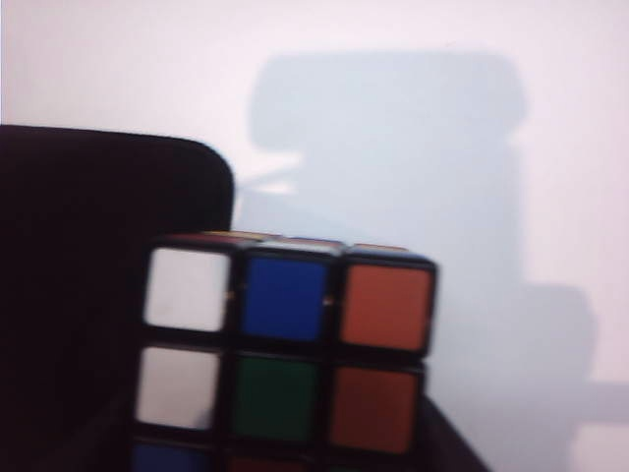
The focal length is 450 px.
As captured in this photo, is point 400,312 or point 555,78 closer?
point 400,312

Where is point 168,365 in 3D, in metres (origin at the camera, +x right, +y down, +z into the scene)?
(-0.030, 0.025, 0.087)

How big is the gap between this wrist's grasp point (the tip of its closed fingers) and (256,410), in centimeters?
1.1

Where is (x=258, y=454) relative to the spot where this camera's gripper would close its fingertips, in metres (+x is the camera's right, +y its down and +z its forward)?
(-0.003, 0.005, -0.009)

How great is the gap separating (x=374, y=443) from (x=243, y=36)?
0.122 m

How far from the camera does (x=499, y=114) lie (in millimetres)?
137

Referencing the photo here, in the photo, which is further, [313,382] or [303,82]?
[303,82]

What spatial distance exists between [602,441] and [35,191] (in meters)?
0.196

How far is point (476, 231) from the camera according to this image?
0.139m

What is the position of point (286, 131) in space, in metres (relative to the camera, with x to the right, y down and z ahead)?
(-0.011, -0.033, 0.142)

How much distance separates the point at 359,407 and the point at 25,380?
0.405 ft

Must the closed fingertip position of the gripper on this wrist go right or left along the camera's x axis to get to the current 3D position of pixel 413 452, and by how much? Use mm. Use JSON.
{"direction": "right", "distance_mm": 26}

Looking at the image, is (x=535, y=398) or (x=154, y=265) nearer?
(x=154, y=265)

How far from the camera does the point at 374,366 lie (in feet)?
0.277

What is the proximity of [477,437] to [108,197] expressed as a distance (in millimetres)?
139

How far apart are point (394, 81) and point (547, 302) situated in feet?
0.272

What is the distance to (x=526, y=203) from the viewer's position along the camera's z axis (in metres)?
0.137

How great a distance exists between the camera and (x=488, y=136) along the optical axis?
0.450 ft

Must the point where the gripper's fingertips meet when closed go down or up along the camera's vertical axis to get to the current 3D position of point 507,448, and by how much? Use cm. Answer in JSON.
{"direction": "down", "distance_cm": 3.0}

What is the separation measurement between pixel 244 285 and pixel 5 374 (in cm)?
11.5

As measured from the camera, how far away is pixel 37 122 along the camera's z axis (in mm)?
148

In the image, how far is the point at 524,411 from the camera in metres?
0.139

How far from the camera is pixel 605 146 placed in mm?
135

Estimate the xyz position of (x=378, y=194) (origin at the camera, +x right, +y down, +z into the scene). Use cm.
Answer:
(1.8, -1.3, 14.0)

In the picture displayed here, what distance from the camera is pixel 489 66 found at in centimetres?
13.6
